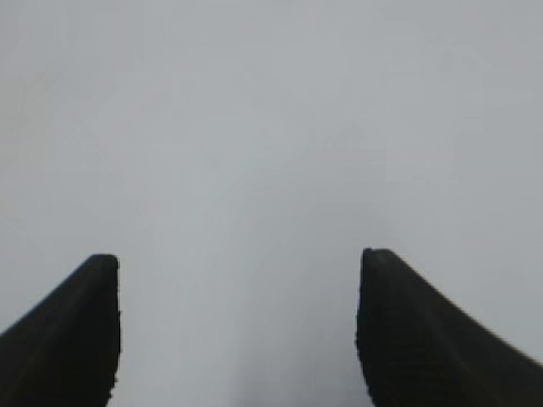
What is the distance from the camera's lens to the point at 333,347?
0.350 meters

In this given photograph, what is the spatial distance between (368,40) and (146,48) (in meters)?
0.201

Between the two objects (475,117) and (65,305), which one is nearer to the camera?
(65,305)

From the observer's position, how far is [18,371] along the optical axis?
0.076m

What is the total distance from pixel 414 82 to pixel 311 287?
20.8 cm

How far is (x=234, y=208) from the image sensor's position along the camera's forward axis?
40.5 centimetres

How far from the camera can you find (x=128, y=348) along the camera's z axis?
350mm

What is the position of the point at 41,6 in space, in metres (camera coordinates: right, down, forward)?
(-0.227, -0.194, 0.534)

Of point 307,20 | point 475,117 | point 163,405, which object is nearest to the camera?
point 163,405

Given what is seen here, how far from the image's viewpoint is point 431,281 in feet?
1.223

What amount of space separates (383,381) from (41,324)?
0.062 metres

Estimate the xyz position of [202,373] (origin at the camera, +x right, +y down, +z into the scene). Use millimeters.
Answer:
(-42, 103, 341)

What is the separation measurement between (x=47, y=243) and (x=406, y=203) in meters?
0.257

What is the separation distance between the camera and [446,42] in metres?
0.495

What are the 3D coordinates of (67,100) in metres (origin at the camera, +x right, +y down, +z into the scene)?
(-0.174, -0.088, 0.465)

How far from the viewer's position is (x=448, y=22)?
1.675 feet

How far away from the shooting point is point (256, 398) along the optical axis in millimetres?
334

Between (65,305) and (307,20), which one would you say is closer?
(65,305)

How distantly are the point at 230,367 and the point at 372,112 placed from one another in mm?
231

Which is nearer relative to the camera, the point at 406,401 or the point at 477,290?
the point at 406,401

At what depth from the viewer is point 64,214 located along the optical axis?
403mm

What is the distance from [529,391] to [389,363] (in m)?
0.033

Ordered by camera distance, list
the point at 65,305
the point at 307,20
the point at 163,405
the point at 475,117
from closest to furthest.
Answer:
the point at 65,305 < the point at 163,405 < the point at 475,117 < the point at 307,20
